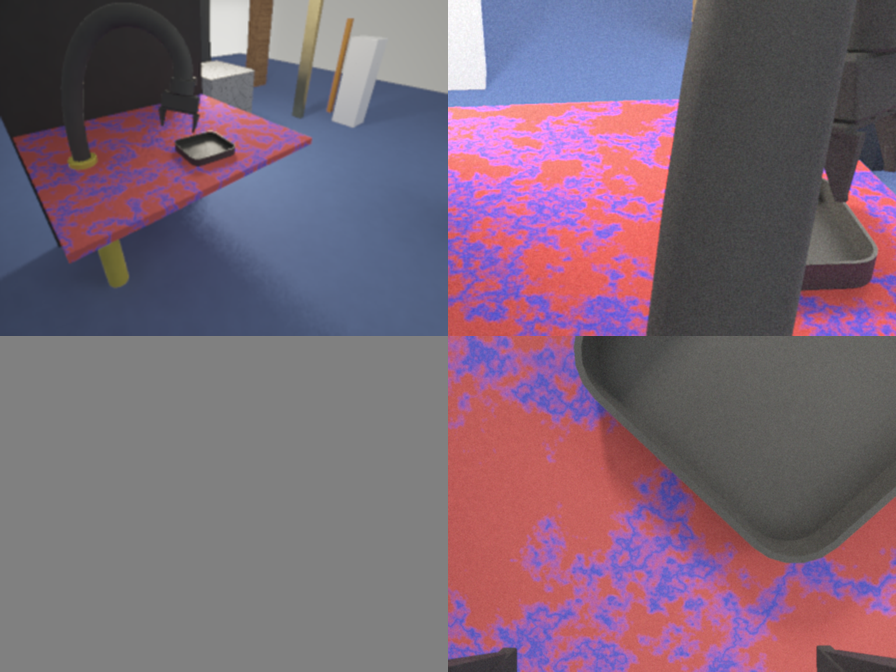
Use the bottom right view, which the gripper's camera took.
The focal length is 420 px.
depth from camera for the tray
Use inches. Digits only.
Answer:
9.4
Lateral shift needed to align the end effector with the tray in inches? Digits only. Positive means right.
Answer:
2.1
